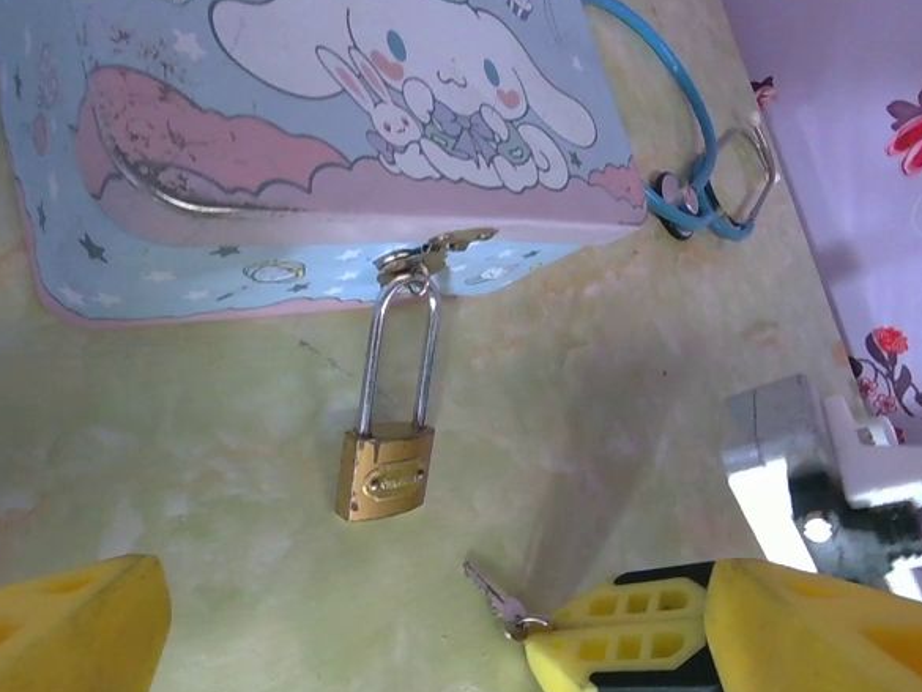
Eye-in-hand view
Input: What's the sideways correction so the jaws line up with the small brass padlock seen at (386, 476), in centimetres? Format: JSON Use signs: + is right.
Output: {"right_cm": -1.5}
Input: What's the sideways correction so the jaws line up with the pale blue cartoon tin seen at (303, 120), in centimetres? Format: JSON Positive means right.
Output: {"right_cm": -2.7}
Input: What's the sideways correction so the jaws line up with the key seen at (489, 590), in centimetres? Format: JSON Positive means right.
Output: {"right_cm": 1.9}
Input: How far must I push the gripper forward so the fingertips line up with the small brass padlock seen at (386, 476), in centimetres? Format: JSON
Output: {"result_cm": 7.2}
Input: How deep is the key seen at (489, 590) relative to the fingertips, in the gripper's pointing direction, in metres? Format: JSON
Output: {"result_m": 0.080}
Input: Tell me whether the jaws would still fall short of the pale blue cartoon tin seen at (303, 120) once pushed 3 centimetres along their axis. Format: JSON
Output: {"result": true}
